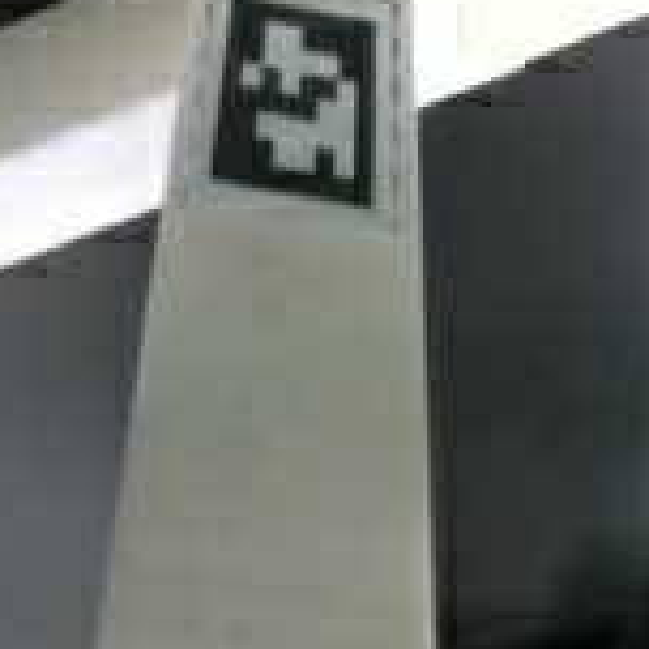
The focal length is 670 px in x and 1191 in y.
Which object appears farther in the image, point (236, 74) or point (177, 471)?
point (236, 74)

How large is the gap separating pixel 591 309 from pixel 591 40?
82 millimetres

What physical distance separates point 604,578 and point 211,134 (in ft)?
1.201

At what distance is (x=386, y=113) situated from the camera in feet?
0.295

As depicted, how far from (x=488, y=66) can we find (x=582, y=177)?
8.1 cm

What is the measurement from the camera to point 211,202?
8.1 centimetres

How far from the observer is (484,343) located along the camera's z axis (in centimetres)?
27.4

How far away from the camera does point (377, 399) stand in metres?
0.073

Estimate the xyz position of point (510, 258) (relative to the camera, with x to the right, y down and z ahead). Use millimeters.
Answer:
(69, -14, 250)

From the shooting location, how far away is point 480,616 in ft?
1.306

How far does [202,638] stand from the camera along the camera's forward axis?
0.061 metres

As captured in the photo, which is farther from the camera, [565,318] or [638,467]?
[638,467]

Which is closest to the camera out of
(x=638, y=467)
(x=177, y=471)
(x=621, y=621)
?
(x=177, y=471)

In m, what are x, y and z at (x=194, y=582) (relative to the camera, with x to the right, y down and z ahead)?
(-0.012, 0.014, 0.063)

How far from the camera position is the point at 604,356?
0.286m

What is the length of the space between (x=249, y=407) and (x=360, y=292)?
16 mm

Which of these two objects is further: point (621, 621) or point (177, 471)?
point (621, 621)

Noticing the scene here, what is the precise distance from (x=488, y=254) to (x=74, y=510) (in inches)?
7.52

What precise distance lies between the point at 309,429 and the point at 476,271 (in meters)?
0.191

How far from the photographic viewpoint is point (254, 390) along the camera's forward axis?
2.82 inches

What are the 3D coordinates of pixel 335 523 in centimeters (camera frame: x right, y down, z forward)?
(0.1, 1.1, 6.7)

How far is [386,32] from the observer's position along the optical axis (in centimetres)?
9.6

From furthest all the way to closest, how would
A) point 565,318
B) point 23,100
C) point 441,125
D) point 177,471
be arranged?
point 565,318 > point 441,125 > point 23,100 > point 177,471
